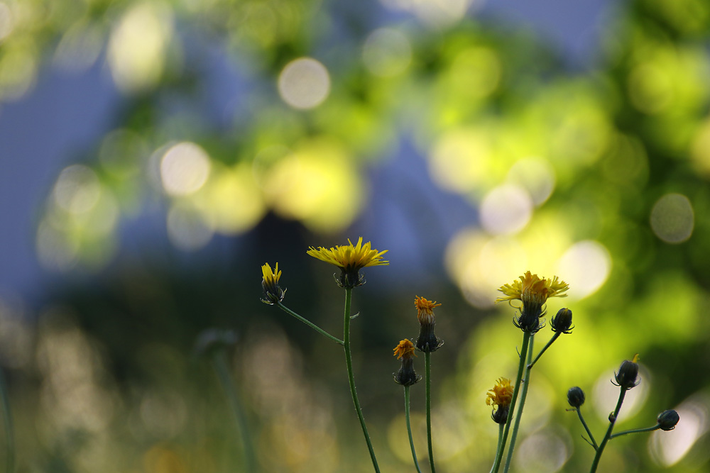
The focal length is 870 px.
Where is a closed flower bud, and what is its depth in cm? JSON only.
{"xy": [427, 325], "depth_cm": 28.5}
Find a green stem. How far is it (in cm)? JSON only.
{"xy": [309, 323], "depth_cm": 25.1}
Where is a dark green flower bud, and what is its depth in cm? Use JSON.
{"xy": [407, 364], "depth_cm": 28.4}
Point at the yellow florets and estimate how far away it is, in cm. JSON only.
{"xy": [349, 255], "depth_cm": 27.8}
